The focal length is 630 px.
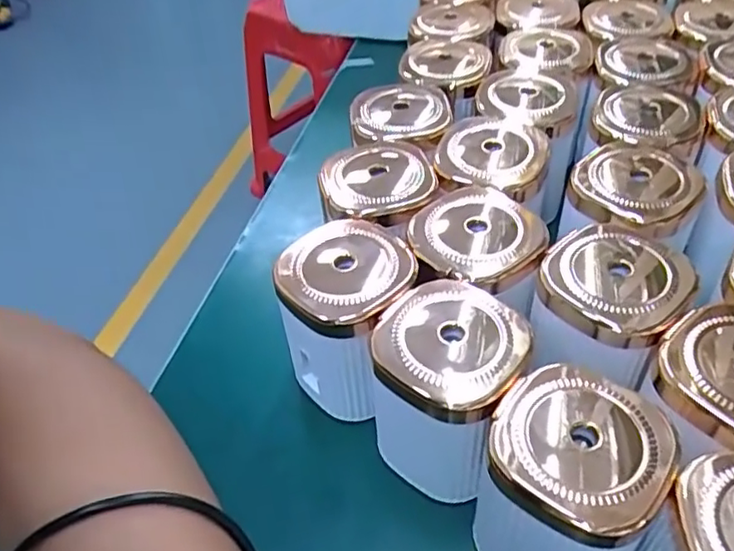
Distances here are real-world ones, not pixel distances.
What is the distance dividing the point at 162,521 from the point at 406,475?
10.8cm

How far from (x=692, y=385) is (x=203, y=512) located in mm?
176

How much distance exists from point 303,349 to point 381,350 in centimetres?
5.3

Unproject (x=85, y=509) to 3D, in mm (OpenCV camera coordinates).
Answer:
(-93, 77, 209)

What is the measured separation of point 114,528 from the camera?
0.205 meters

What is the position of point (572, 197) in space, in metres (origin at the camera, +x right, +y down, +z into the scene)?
(0.098, -0.037, 0.300)

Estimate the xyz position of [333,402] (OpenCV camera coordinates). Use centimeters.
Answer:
(-1.5, 5.8, 28.9)

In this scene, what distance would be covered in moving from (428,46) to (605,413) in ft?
0.859

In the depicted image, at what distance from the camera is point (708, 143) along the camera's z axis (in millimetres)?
325

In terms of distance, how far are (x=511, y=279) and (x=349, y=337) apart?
0.235 feet

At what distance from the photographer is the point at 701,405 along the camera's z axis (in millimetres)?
220

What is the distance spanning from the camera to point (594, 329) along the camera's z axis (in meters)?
0.249

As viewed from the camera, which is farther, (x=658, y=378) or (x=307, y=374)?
(x=307, y=374)

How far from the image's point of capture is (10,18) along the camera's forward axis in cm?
194.6

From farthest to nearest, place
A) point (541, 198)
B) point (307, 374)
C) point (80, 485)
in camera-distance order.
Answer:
1. point (541, 198)
2. point (307, 374)
3. point (80, 485)

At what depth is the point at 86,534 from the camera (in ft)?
0.676

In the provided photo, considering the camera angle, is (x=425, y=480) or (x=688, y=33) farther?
(x=688, y=33)

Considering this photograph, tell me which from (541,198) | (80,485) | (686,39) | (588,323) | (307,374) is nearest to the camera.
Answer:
(80,485)

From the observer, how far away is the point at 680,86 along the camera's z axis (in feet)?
1.184

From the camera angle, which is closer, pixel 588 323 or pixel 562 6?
pixel 588 323

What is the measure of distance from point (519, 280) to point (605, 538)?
4.27 inches

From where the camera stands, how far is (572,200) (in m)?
0.301

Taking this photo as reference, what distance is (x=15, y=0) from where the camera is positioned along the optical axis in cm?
190.0
